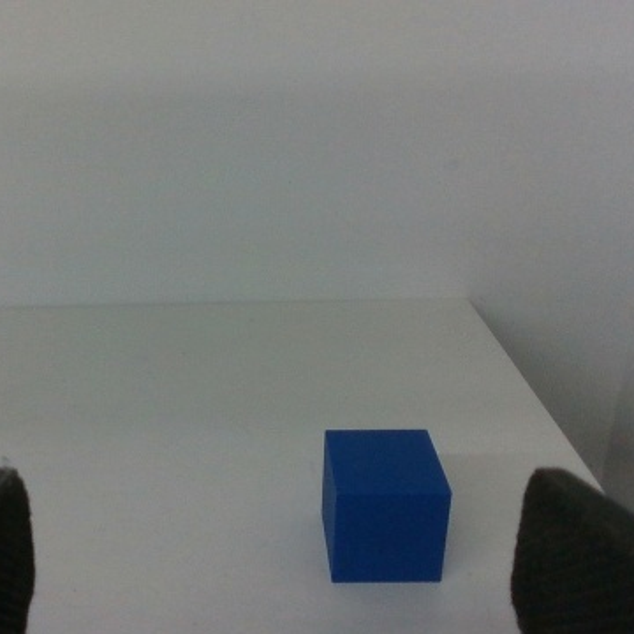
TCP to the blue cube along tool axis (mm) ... 194
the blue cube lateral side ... right
